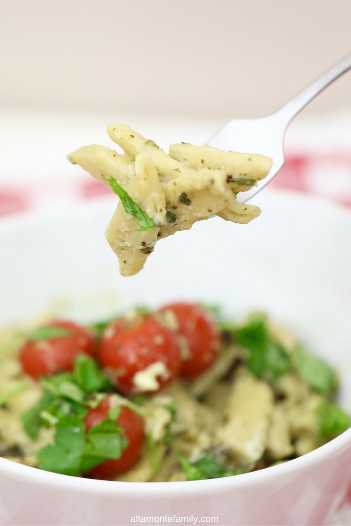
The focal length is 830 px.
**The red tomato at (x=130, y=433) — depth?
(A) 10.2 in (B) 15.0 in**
(A)

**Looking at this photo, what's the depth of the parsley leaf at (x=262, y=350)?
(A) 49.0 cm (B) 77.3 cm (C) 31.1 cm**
(C)

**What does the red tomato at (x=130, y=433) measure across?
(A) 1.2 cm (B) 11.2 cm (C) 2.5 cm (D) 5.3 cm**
(C)

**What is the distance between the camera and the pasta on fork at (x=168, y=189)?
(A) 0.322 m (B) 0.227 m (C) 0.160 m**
(B)

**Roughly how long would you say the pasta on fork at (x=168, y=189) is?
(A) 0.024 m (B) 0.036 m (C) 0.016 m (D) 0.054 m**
(D)

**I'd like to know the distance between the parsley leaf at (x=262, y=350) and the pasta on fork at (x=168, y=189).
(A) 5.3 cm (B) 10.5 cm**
(B)

